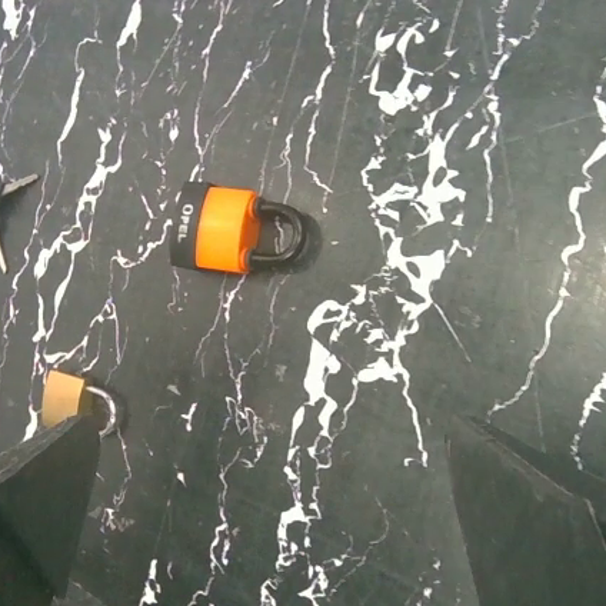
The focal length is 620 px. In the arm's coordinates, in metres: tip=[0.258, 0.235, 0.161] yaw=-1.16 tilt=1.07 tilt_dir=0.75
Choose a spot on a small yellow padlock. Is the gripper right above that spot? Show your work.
Small yellow padlock: pixel (62, 398)
Going straight down, the gripper lands at: (447, 419)
Offset right in the image ~ -0.233 m
Offset up in the image ~ 0.014 m
Image right, in the arm's axes = (cos(yaw), sin(yaw)) = (cos(-1.16), sin(-1.16)) = (0.399, -0.917)
Image up, in the arm's axes = (-sin(yaw), cos(yaw)) = (0.917, 0.399)
Move = offset right * image right + offset up * image up = -0.233 * (0.399, -0.917) + 0.014 * (0.917, 0.399) = (-0.080, 0.219) m
Target = tip + move = (0.258, 0.235) + (-0.080, 0.219) = (0.178, 0.454) m
Distance to move = sqrt((-0.080)**2 + 0.219**2) = 0.233 m
Lined up (within 0.02 m)? 0.233 >= 0.02, so no
